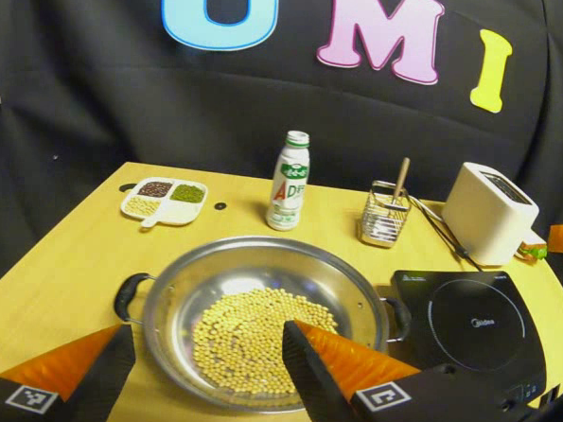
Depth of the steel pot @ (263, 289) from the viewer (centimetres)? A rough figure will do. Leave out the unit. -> 43
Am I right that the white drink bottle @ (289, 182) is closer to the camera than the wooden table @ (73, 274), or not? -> nope
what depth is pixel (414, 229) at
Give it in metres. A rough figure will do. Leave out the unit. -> 0.66
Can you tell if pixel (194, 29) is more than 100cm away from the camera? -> nope
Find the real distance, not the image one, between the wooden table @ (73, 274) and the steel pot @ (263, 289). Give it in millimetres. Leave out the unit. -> 290
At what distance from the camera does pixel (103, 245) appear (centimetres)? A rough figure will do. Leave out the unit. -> 44
